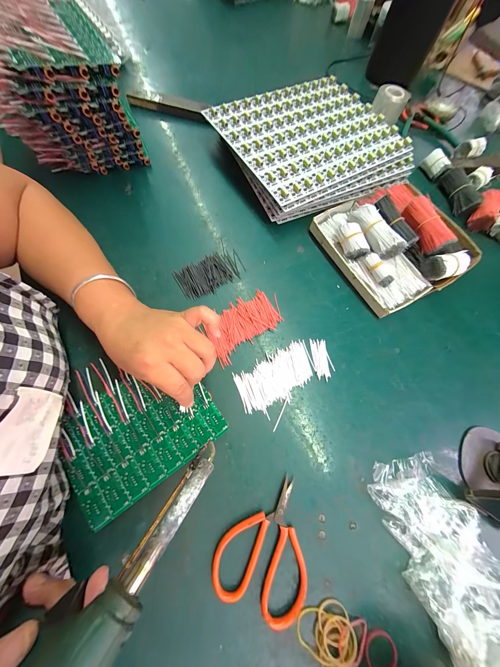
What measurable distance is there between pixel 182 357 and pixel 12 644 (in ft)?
0.63

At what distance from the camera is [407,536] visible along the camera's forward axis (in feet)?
0.73

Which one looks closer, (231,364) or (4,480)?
(4,480)

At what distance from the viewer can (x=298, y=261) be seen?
0.34 m

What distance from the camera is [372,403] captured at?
0.27 meters

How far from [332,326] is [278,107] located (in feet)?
1.31

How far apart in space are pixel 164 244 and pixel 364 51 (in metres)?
0.73

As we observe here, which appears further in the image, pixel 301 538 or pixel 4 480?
pixel 301 538

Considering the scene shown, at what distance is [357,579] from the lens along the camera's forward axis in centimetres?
21.8

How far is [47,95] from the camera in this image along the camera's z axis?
0.25 m

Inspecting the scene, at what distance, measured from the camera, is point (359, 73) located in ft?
1.73

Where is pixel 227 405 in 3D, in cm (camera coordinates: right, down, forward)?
(-2.8, 8.7, 26.1)

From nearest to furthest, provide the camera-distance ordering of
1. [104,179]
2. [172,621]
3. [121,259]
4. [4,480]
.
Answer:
1. [4,480]
2. [172,621]
3. [121,259]
4. [104,179]

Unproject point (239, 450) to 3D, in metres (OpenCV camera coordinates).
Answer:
(-0.012, 0.133, 0.247)

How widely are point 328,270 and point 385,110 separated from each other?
1.176 feet

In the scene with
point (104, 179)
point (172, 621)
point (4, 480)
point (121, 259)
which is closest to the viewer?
point (4, 480)

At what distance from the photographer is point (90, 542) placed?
8.33 inches

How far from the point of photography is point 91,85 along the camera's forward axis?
0.867ft

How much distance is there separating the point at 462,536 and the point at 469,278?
350 millimetres

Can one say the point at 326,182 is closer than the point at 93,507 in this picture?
No

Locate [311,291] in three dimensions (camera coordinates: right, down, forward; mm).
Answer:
(91, -63, 319)

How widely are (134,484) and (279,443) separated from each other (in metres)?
0.16

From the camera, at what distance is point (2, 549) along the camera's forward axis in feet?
0.48
